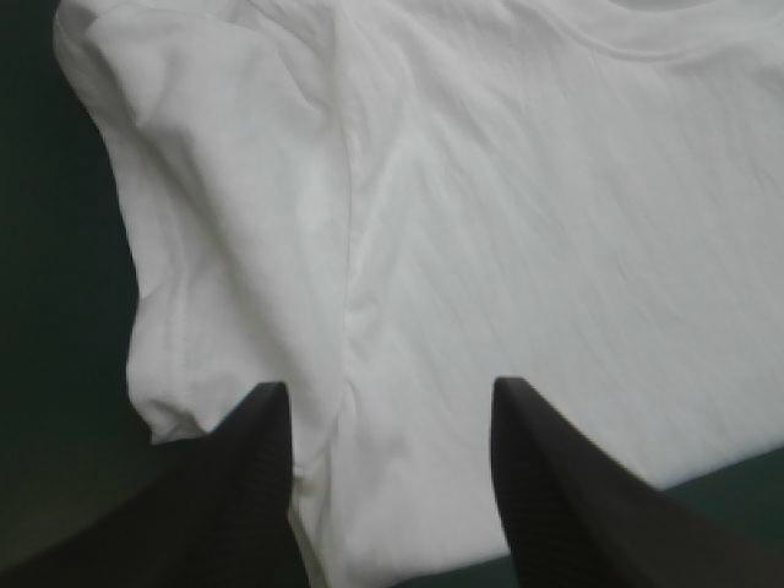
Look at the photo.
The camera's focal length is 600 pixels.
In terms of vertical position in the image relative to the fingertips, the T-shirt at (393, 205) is further up.
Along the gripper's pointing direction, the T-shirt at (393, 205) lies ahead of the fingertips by 15 centimetres.
